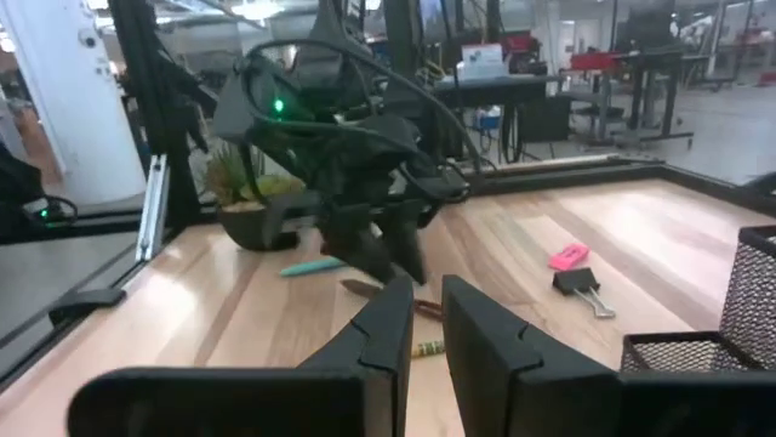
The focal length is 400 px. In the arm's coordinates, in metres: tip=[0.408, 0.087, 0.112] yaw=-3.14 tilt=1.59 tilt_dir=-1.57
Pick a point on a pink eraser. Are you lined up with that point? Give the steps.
Pink eraser: at (568, 256)
Spot straight below the gripper: below the picture
Gap right in the picture ≈ 0.158 m
Gap up in the picture ≈ 0.258 m
Picture right, in the arm's axes = (cos(yaw), sin(yaw)) = (cos(-3.14), sin(-3.14)) = (-1.000, -0.002)
Picture up, in the arm's axes = (-sin(yaw), cos(yaw)) = (0.002, -1.000)
Move = gap right × picture right + gap up × picture up = 0.158 × (-1.000, -0.002) + 0.258 × (0.002, -1.000) = (-0.157, -0.258) m
Goal = tip + move = (0.408, 0.087) + (-0.157, -0.258) = (0.251, -0.171) m
Length of the move = √((-0.157)² + (-0.258)²) = 0.302 m
Lined up (within 0.02 m)? 0.302 ≥ 0.02, so no
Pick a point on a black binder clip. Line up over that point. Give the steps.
Black binder clip: at (580, 288)
Spot straight below the gripper: below the picture
Gap right in the picture ≈ 0.143 m
Gap up in the picture ≈ 0.197 m
Picture right, in the arm's axes = (cos(yaw), sin(yaw)) = (cos(-3.14), sin(-3.14)) = (-1.000, -0.002)
Picture up, in the arm's axes = (-sin(yaw), cos(yaw)) = (0.002, -1.000)
Move = gap right × picture right + gap up × picture up = 0.143 × (-1.000, -0.002) + 0.197 × (0.002, -1.000) = (-0.143, -0.197) m
Goal = tip + move = (0.408, 0.087) + (-0.143, -0.197) = (0.265, -0.110) m
Length of the move = √((-0.143)² + (-0.197)²) = 0.243 m
Lined up to begin with (within 0.02 m)? 0.243 ≥ 0.02, so no
